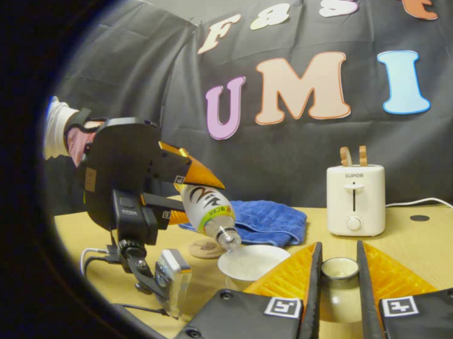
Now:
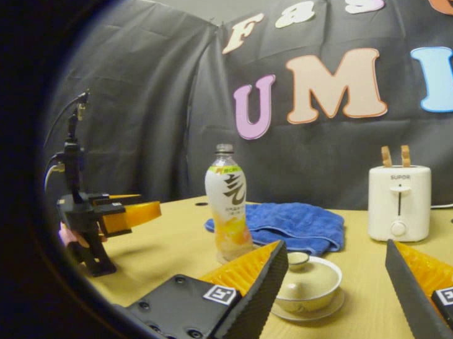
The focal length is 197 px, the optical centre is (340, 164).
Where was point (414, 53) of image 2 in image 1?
[380, 57]
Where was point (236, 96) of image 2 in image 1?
[208, 97]
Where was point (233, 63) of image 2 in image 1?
[207, 64]
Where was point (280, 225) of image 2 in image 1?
[245, 220]
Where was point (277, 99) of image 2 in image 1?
[246, 100]
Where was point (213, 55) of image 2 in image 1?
[188, 56]
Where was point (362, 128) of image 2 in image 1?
[325, 129]
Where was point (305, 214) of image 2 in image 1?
[269, 211]
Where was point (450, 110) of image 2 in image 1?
[411, 112]
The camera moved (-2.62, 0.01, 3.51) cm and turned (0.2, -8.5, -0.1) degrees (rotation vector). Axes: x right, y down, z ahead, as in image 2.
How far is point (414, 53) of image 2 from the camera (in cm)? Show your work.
Same point in image 1: (380, 57)
Lens distortion: too large to triangulate
Depth ≈ 65.2 cm
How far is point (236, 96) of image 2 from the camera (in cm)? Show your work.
Same point in image 1: (208, 97)
Lens distortion: too large to triangulate
Depth ≈ 90.3 cm
